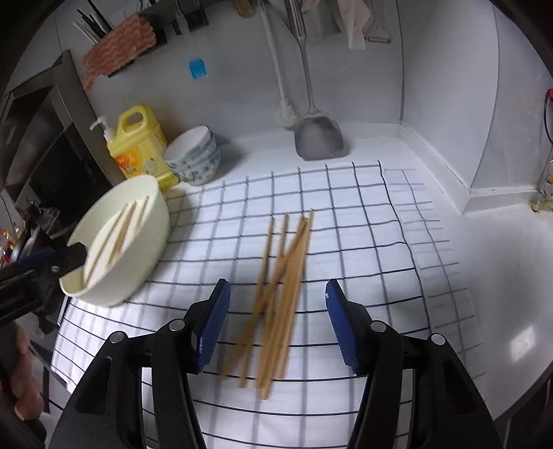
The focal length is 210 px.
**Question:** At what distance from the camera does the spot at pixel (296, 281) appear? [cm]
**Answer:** 25.2 centimetres, roughly.

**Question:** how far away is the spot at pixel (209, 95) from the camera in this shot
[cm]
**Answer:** It's 37.1 centimetres away.

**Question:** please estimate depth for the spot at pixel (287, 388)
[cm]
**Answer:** About 17.6 centimetres.

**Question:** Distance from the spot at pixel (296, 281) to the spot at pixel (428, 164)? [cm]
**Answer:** I'd say 35.4 centimetres.

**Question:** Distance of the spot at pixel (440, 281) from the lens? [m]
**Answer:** Around 0.205 metres.

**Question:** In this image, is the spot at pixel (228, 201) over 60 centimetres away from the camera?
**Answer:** No

